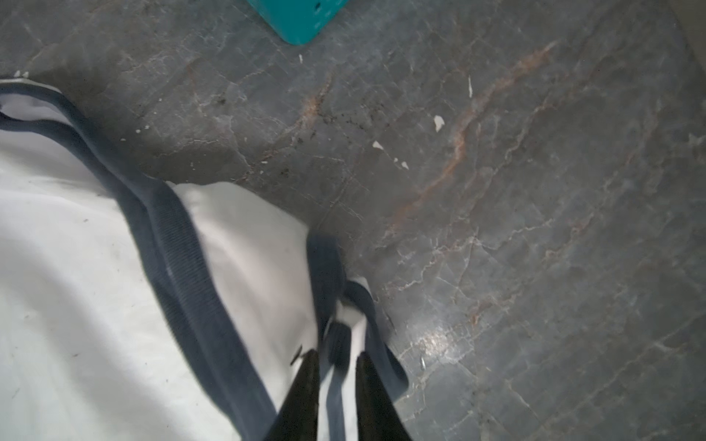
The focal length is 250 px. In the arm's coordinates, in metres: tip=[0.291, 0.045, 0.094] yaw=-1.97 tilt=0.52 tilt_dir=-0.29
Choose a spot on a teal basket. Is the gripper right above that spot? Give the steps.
Teal basket: pixel (298, 19)
Where the gripper would land: (344, 300)
Offset right in the image: about -0.027 m
Offset up in the image: about 0.174 m
Image right, in the arm's axes = (cos(yaw), sin(yaw)) = (cos(-1.97), sin(-1.97)) = (-0.389, -0.921)
Image up, in the arm's axes = (-sin(yaw), cos(yaw)) = (0.921, -0.389)
Move = offset right * image right + offset up * image up = -0.027 * (-0.389, -0.921) + 0.174 * (0.921, -0.389) = (0.171, -0.043) m
Target = tip + move = (0.291, 0.045) + (0.171, -0.043) = (0.462, 0.002) m
Distance to move = sqrt(0.171^2 + (-0.043)^2) = 0.176 m
Lined up (within 0.02 m)? 0.176 >= 0.02, so no
